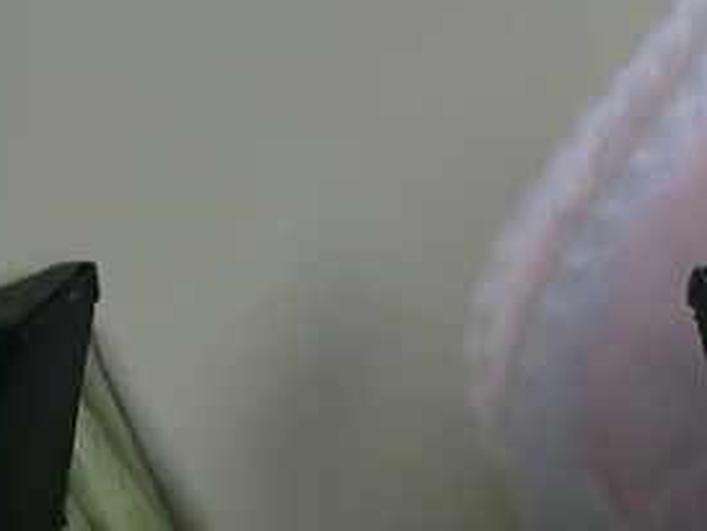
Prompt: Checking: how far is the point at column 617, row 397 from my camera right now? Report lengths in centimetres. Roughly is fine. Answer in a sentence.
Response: The estimated depth of the point at column 617, row 397 from the camera is 19 centimetres.

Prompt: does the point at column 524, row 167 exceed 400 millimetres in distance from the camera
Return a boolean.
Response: false

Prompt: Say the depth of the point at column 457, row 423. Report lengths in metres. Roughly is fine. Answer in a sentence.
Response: The range from the camera to the point at column 457, row 423 is 0.20 metres.

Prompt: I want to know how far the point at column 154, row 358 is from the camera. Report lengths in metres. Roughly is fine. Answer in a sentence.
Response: The point at column 154, row 358 is at a depth of 0.24 metres.

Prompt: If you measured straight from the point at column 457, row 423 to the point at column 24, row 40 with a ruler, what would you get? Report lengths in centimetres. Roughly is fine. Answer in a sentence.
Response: The segment joining the point at column 457, row 423 and the point at column 24, row 40 has a length of 18 centimetres.

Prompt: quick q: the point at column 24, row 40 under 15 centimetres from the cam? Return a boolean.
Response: false

